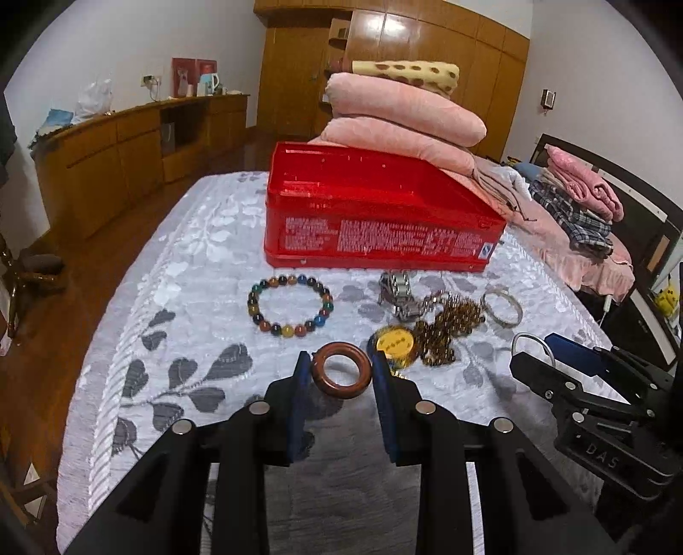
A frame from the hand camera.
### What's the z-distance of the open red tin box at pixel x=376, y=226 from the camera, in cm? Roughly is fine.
21 cm

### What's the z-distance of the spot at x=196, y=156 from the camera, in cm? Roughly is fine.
161 cm

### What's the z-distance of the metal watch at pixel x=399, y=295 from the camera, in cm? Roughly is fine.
20 cm

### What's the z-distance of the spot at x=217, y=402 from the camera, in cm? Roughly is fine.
12 cm

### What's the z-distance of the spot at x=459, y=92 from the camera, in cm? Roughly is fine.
232 cm

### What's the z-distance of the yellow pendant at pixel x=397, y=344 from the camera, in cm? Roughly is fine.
17 cm

